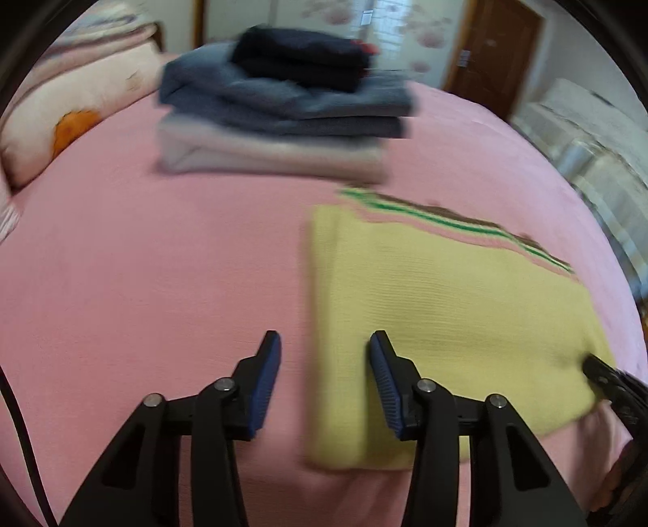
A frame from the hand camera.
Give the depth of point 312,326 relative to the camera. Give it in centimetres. It's about 13.2 centimetres away.
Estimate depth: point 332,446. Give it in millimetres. That's 87 millimetres.
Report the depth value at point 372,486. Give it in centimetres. That's 8.3 centimetres.
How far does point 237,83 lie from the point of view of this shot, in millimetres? About 163 millimetres from the camera.
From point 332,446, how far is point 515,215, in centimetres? roughly 33.0 centimetres
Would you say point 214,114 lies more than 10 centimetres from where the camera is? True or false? true
